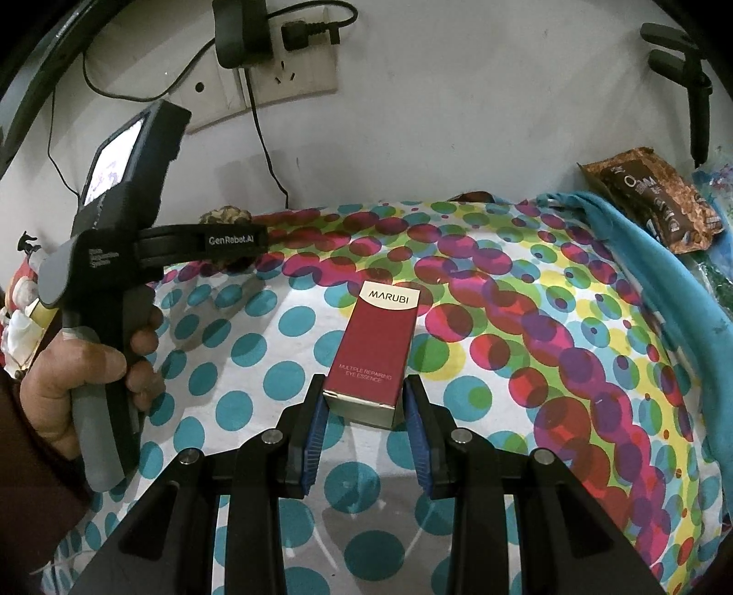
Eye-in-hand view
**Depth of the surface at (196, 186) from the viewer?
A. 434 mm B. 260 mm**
B. 260 mm

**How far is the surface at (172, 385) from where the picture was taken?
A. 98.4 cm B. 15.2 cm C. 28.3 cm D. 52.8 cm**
B. 15.2 cm

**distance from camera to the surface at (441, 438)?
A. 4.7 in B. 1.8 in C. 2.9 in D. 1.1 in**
C. 2.9 in

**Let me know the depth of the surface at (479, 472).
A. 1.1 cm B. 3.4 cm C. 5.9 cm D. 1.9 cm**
C. 5.9 cm

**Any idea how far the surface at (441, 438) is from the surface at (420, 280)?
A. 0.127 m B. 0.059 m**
A. 0.127 m

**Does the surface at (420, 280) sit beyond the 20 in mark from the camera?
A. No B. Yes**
A. No

